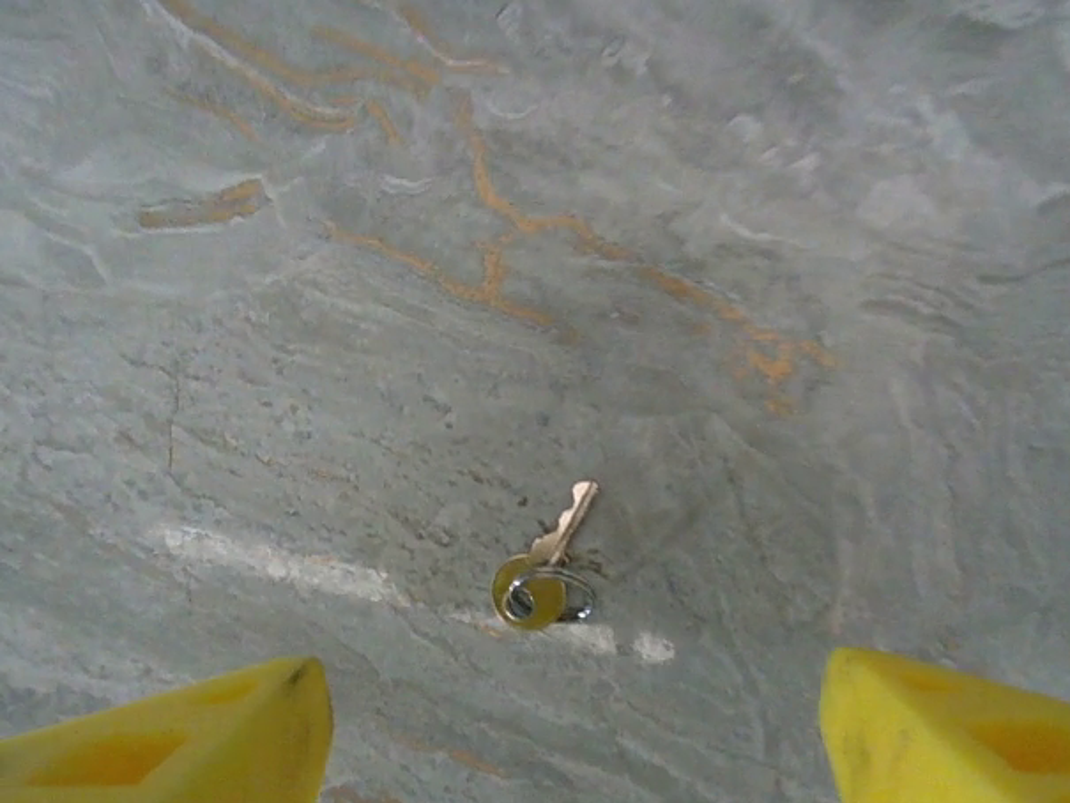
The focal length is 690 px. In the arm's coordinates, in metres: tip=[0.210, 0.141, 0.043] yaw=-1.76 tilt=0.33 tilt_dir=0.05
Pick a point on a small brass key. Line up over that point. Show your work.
Small brass key: at (533, 584)
Going straight down, the gripper lands at: (589, 596)
Gap right in the image: about -0.010 m
Gap up in the image: about 0.003 m
Image right, in the arm's axes = (cos(yaw), sin(yaw)) = (cos(-1.76), sin(-1.76)) = (-0.188, -0.982)
Image up, in the arm's axes = (-sin(yaw), cos(yaw)) = (0.982, -0.188)
Move = gap right * image right + gap up * image up = -0.010 * (-0.188, -0.982) + 0.003 * (0.982, -0.188) = (0.005, 0.009) m
Target = tip + move = (0.210, 0.141) + (0.005, 0.009) = (0.215, 0.150) m
Distance to move = sqrt(0.005^2 + 0.009^2) = 0.010 m
Already lined up (within 0.02 m)? 0.010 < 0.02, so yes
